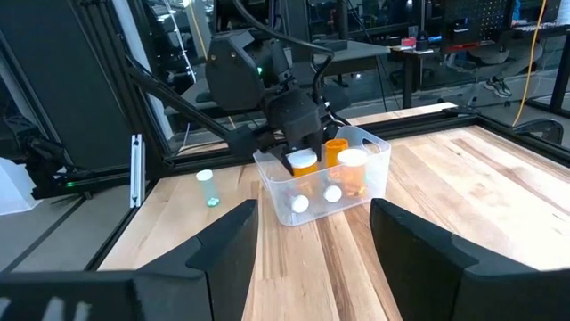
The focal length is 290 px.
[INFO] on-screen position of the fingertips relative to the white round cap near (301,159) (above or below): below
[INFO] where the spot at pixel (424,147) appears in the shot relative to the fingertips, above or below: above
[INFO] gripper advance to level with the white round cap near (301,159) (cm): 32.0
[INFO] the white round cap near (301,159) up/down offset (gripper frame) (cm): down: 9.8
